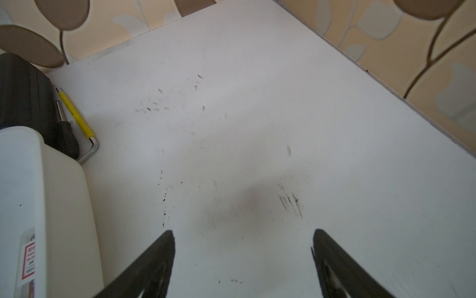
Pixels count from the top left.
Q: To extend this photo's scene beyond the yellow-handled hex key @ (85,127), continuing away from the gripper, should I add canvas on the right or left edge?
A: left
Q: A hand reaching in from which edge of the photo is more likely to knock the white storage box @ (50,261), left or right?
A: left
Q: Moving the yellow-handled hex key @ (85,127) the least distance sideways to touch a side border, which border, right or left, would it touch?
A: left
Q: To centre the white storage box @ (50,261) in the shot, which way should the camera pan, left or right?
A: left
